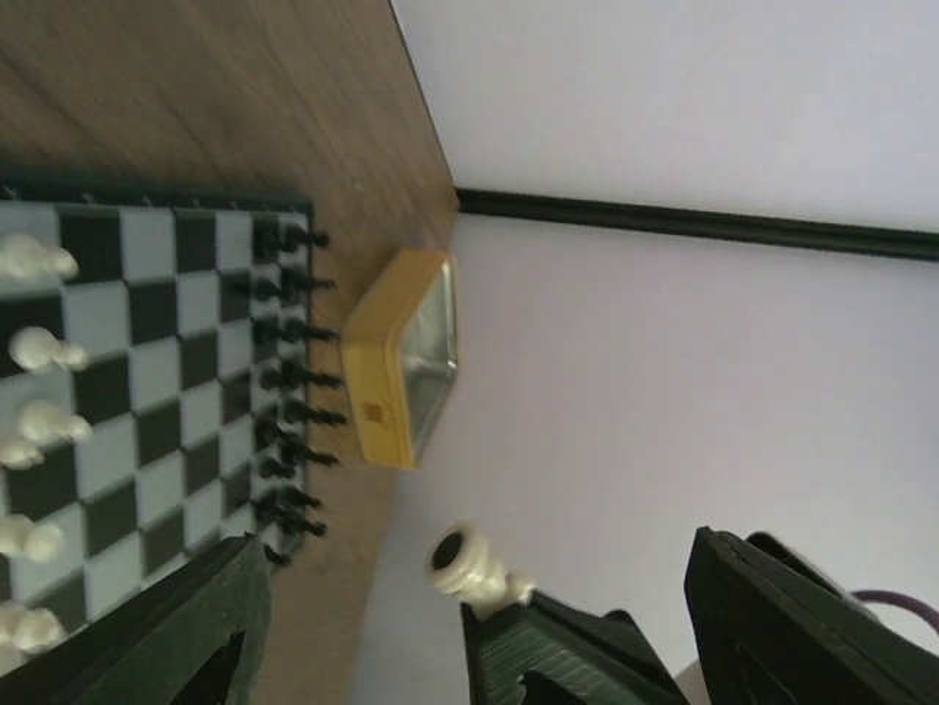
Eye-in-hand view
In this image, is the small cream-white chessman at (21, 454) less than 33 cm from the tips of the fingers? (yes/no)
Yes

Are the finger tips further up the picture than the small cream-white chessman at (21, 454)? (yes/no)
No.

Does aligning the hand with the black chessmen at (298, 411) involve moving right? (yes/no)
No

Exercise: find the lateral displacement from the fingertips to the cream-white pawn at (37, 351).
Best guess: 6.6 in to the left.

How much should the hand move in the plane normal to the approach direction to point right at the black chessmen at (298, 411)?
To line the gripper up with the black chessmen at (298, 411) in its own frame, it should move 5.0 in to the left and 5.4 in down.

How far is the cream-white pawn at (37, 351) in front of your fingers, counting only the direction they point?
5.0 in.

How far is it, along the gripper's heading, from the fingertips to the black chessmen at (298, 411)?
Approx. 11.3 in.

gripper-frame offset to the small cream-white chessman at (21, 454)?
Move 6.1 in to the left, 1.5 in down and 3.5 in forward.

